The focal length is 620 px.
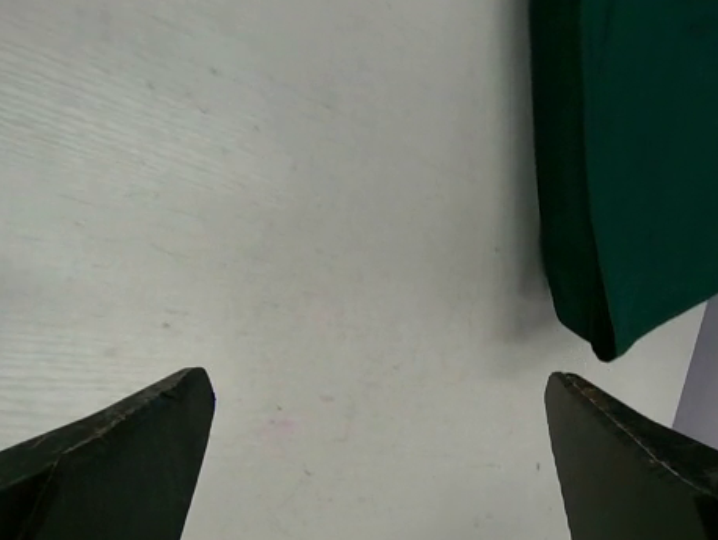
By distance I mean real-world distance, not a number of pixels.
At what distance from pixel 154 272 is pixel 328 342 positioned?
0.12m

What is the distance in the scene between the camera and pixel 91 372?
0.32 metres

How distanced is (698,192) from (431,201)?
0.28m

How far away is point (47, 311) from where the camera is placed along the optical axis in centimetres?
30.5

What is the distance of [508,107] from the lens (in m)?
0.47

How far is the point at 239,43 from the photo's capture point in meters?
0.34

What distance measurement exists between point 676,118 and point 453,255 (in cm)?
22.9

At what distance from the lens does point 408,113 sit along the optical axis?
414 millimetres

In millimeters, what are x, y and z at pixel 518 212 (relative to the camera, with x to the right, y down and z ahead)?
(129, -46, 496)

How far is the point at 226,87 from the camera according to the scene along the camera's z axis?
0.34 meters

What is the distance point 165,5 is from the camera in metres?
0.31

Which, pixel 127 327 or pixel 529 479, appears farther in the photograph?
pixel 529 479

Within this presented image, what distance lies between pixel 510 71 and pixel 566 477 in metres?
0.39

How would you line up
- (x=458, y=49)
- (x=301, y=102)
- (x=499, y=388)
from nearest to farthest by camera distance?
(x=301, y=102) → (x=458, y=49) → (x=499, y=388)

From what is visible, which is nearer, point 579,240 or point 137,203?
point 137,203

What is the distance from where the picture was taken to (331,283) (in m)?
0.40

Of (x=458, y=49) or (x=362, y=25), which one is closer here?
(x=362, y=25)

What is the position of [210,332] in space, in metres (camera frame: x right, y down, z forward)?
(-0.084, 0.036, 0.357)

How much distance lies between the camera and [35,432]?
1.016 feet

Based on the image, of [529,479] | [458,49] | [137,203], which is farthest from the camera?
[529,479]

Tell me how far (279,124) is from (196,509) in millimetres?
234

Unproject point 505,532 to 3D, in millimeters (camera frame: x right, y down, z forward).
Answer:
(142, 253, 569)

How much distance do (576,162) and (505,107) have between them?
0.227ft
